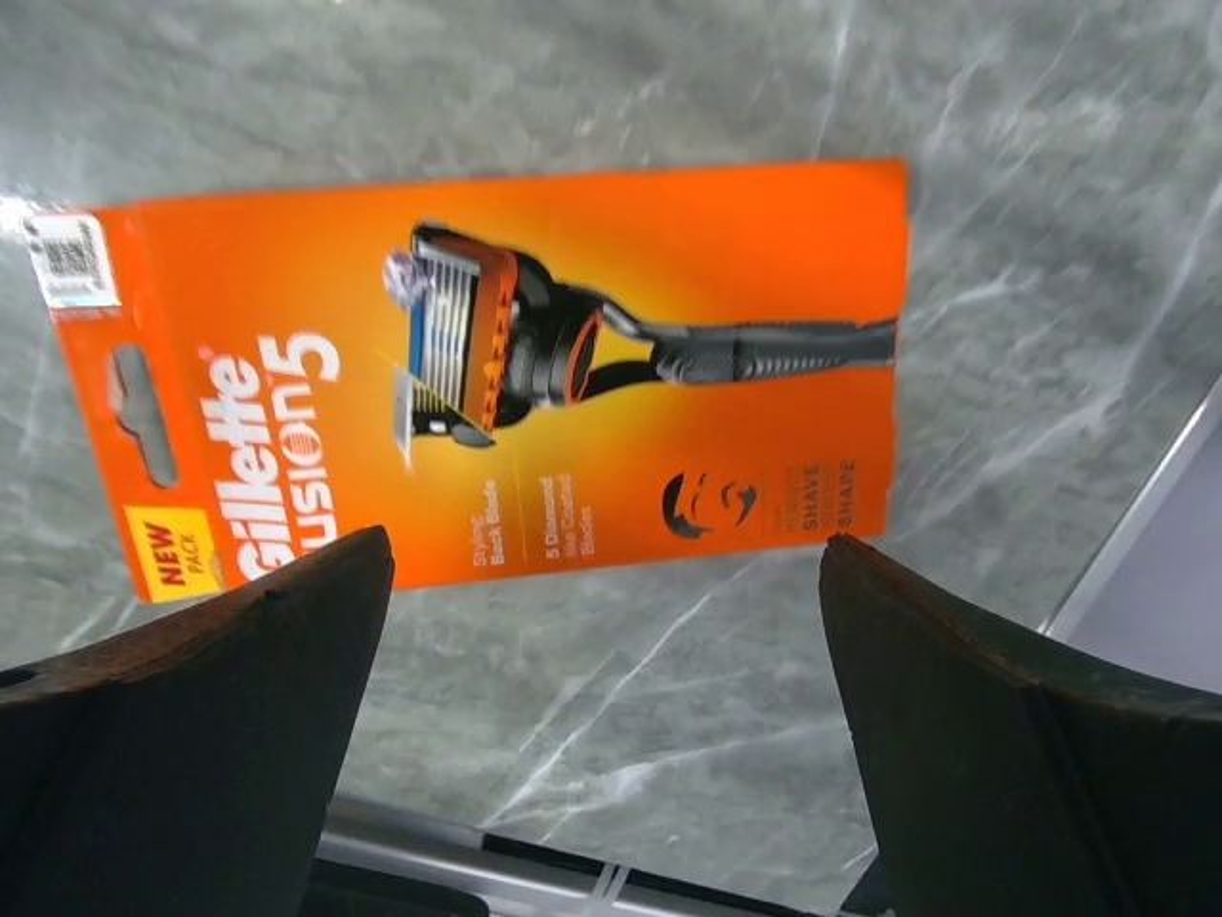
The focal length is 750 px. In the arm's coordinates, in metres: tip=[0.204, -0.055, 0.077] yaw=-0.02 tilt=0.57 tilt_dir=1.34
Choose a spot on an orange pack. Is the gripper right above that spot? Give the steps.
Orange pack: pixel (583, 371)
Where the gripper would land: (582, 471)
Gap right in the picture: about 0.001 m
Gap up in the picture: about 0.026 m
Picture right, in the arm's axes = (cos(yaw), sin(yaw)) = (cos(-0.02), sin(-0.02)) = (1.000, -0.020)
Picture up, in the arm's axes = (-sin(yaw), cos(yaw)) = (0.020, 1.000)
Move = gap right * picture right + gap up * picture up = 0.001 * (1.000, -0.020) + 0.026 * (0.020, 1.000) = (0.002, 0.026) m
Target = tip + move = (0.204, -0.055) + (0.002, 0.026) = (0.206, -0.029) m
Distance to move = sqrt(0.002^2 + 0.026^2) = 0.026 m
Lined up (within 0.02 m)? 0.026 >= 0.02, so no
